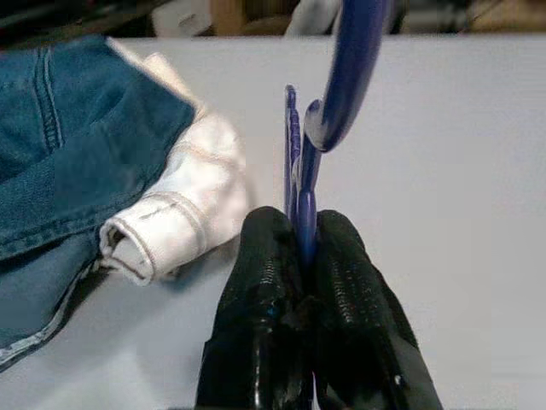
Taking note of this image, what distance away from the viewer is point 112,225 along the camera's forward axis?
0.179 meters

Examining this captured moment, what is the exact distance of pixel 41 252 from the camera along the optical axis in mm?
201

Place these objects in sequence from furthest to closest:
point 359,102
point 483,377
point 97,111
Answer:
point 97,111 → point 483,377 → point 359,102

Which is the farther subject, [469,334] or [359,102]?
[469,334]

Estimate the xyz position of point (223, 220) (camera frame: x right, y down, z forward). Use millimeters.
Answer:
(-29, 10, 213)

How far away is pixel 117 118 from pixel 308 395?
189 mm

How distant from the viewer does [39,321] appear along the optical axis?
0.201m

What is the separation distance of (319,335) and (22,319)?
0.664ft

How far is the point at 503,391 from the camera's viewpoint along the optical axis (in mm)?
164

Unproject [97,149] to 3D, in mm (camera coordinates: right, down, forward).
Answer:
(-98, -31, 198)

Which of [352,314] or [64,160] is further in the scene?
[64,160]

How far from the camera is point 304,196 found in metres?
0.083

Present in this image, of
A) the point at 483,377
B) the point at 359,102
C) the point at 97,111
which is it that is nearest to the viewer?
the point at 359,102

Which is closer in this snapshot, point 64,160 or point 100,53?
point 64,160

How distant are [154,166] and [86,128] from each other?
43 mm

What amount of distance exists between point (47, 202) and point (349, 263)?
0.616 feet

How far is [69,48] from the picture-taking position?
0.809 feet

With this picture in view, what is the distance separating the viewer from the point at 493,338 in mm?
183

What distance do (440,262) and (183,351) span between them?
166 mm

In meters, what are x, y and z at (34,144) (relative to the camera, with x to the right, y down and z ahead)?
(-0.135, -0.034, 0.202)

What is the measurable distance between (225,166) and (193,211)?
0.165ft

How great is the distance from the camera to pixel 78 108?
214 mm

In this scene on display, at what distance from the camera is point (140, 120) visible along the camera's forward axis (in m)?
0.216
